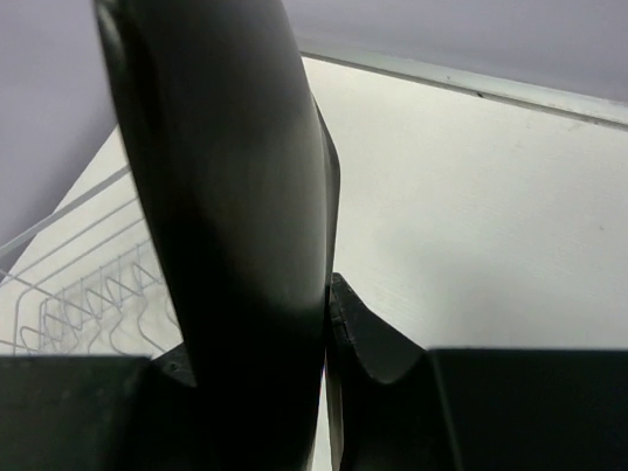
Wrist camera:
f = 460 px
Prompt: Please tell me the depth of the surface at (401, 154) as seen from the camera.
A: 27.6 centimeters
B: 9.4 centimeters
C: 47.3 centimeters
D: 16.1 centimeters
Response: C

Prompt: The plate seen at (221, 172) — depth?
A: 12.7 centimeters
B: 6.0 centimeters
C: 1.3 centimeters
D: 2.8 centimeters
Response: B

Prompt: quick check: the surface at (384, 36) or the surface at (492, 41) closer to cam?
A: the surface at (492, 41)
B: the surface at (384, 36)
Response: A

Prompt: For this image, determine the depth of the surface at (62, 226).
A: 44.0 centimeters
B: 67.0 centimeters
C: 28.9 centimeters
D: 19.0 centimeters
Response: B

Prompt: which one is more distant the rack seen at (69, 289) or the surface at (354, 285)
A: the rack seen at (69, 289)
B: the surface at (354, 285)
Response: A

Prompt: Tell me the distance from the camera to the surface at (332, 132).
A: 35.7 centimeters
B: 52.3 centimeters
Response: B

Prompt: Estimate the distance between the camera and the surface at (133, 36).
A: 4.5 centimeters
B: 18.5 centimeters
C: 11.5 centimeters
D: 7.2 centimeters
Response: A

